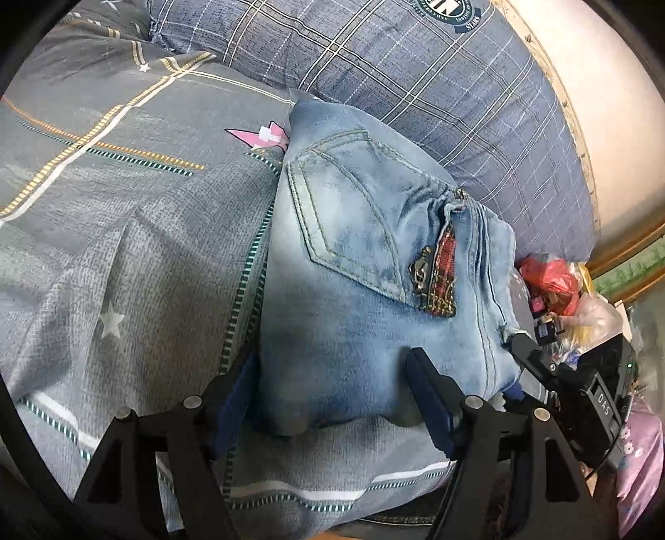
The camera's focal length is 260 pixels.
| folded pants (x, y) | (375, 257) |
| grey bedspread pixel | (124, 249) |
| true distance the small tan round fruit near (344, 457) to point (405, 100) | Can't see any small tan round fruit |
